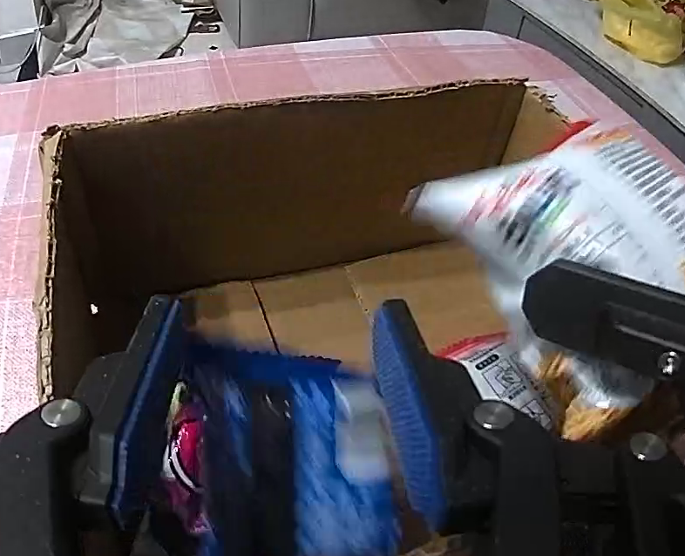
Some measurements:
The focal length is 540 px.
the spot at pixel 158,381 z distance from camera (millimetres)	92
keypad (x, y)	not in the image
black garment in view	N
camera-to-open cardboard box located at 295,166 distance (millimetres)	245
